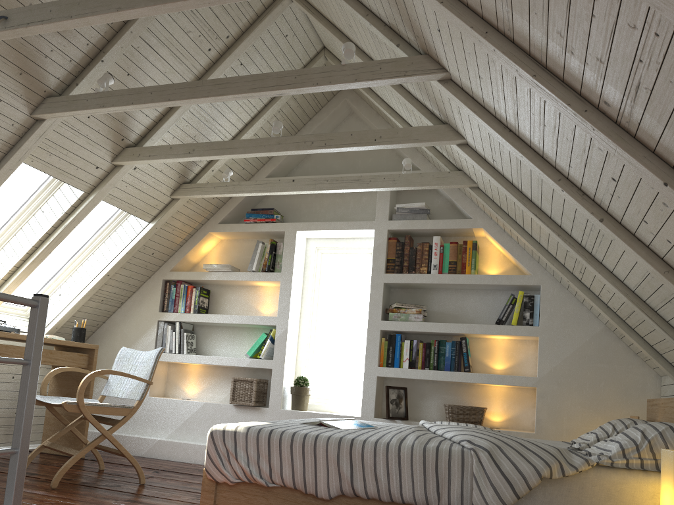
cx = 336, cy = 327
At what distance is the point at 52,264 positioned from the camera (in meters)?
4.24

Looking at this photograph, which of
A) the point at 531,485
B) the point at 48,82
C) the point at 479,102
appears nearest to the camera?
the point at 531,485

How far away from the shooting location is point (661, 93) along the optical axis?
124cm

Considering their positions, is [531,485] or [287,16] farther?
[287,16]

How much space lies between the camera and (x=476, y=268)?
3912 mm

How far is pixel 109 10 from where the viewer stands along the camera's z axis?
2.05 meters

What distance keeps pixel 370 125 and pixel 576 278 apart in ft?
6.70

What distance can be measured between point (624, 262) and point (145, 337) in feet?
11.6

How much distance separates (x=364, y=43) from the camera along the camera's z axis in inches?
116

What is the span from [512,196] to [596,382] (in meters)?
1.43

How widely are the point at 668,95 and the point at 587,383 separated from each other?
2.60 meters

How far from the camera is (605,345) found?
3.54m

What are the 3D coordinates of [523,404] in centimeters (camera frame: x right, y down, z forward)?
(124, 51, 384)

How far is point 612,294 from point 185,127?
269cm

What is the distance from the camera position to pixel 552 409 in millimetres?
3585

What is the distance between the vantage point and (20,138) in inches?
118

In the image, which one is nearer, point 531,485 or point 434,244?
point 531,485

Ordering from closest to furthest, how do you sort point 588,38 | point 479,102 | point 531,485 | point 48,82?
point 588,38, point 531,485, point 479,102, point 48,82

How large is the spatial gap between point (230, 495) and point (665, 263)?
1.78m

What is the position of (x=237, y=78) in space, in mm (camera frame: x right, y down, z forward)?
(-438, -1102, 2559)

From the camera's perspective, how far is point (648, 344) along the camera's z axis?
9.93 feet

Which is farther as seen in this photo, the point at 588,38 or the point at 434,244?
the point at 434,244

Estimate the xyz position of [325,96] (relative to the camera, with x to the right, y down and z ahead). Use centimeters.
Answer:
(-9, -171, 428)
